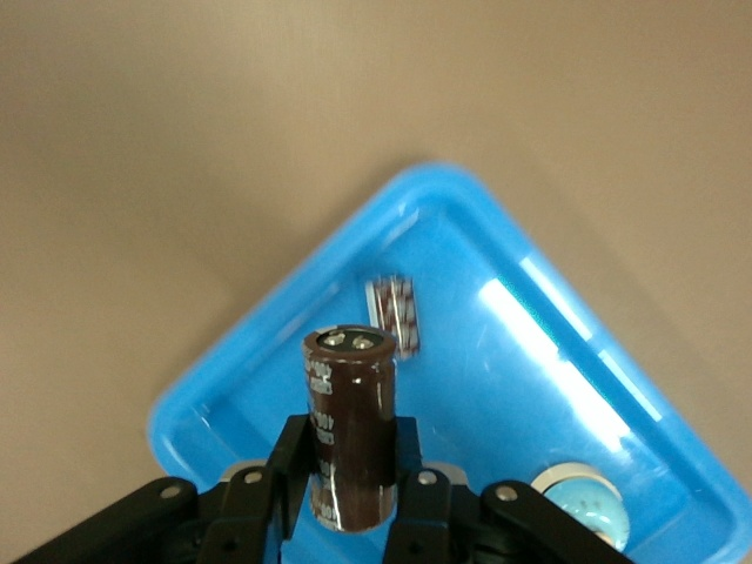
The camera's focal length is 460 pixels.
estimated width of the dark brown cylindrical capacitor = 2.6 cm
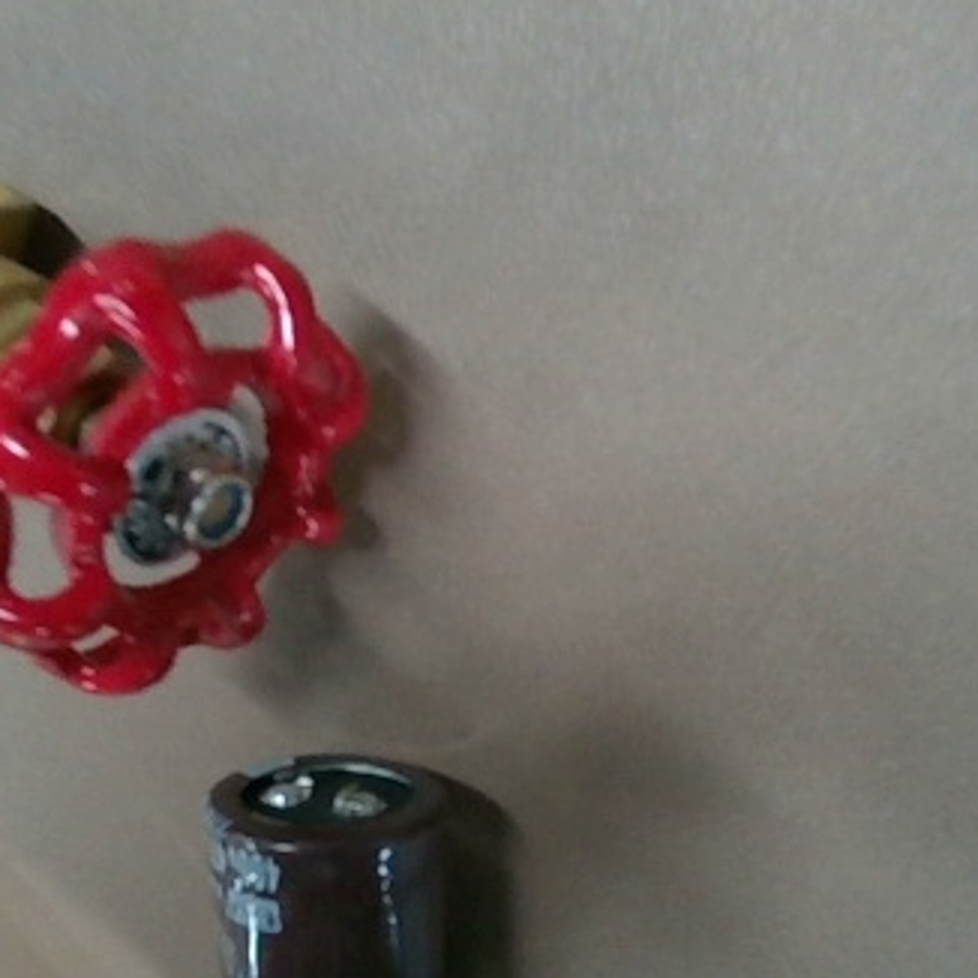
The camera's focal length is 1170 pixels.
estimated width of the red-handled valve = 4.7 cm
